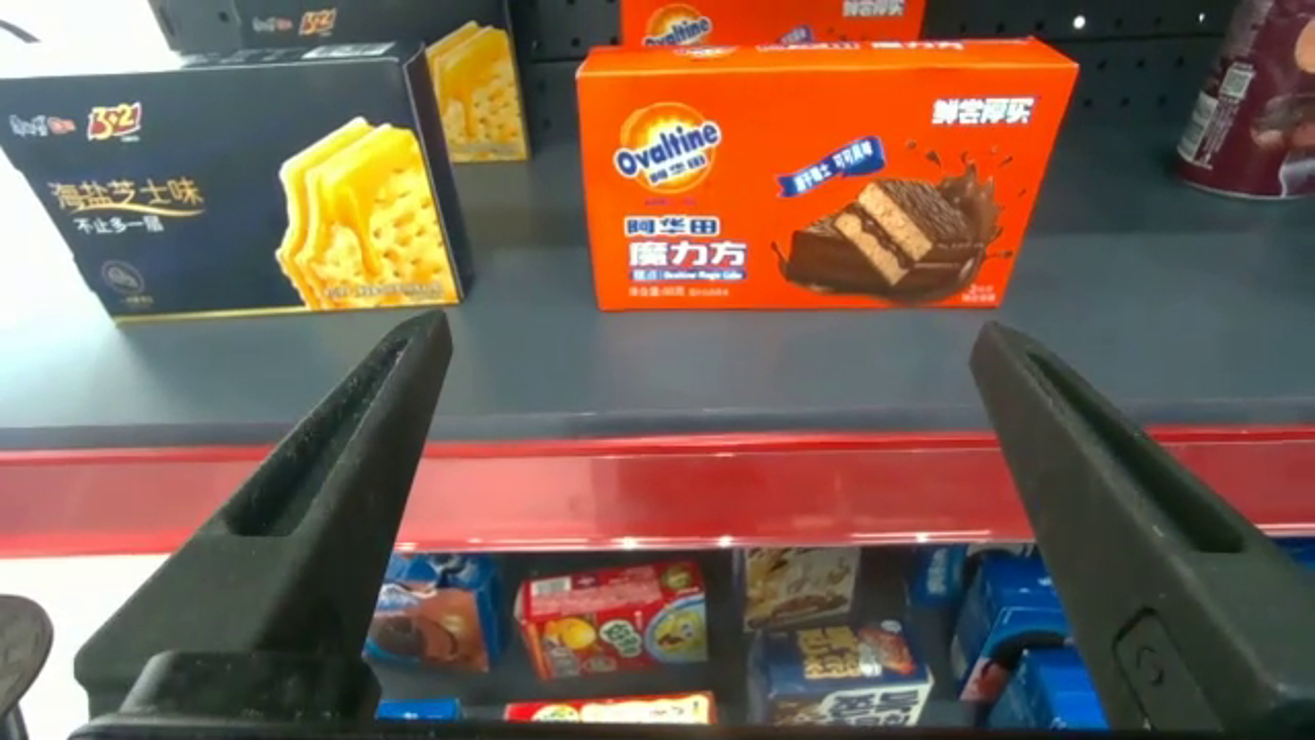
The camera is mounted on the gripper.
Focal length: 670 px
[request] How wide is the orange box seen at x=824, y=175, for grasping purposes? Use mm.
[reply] 102 mm.
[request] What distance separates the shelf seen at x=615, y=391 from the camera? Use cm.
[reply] 24.9 cm.
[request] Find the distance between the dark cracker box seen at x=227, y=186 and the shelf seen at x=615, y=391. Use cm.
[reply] 17.3 cm.
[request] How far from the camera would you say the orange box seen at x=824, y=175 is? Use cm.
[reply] 25.5 cm.
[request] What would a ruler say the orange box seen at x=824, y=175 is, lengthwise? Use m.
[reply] 0.172 m.
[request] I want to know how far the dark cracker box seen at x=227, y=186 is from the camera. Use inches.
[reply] 10.2 in.
